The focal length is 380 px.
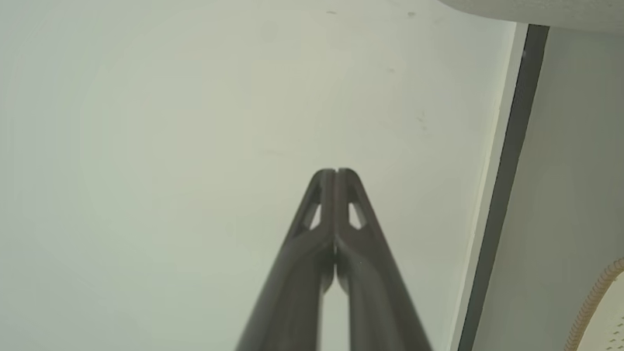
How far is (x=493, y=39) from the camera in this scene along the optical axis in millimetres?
586

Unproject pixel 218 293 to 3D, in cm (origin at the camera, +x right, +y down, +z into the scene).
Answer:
(-19.4, 24.5, 81.8)

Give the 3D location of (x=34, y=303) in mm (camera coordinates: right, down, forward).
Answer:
(-551, 254, 797)

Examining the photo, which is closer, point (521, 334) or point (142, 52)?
point (142, 52)

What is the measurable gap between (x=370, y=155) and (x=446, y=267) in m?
0.331

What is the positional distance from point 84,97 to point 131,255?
12.24 inches

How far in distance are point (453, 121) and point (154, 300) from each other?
0.699m

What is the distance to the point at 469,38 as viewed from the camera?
0.584 metres

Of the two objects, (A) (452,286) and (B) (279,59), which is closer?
(B) (279,59)

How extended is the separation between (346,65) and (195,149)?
29.4cm

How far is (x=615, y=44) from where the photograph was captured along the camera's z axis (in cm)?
47.4

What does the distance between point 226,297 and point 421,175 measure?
48.2 centimetres

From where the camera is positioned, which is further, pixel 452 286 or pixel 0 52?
pixel 452 286

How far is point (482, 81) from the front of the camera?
0.617 meters

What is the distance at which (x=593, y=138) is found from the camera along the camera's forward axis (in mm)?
524

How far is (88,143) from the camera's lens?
0.654 m

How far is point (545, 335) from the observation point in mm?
659

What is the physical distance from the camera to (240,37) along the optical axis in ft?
1.914

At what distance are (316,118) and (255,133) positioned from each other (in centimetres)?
10.7

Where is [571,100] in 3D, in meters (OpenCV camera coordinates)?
(0.423, -0.124, 0.565)

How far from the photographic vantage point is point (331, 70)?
1.993ft

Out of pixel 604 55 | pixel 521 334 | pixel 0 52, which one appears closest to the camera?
pixel 604 55

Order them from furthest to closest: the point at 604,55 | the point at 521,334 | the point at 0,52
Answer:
the point at 521,334 > the point at 0,52 > the point at 604,55
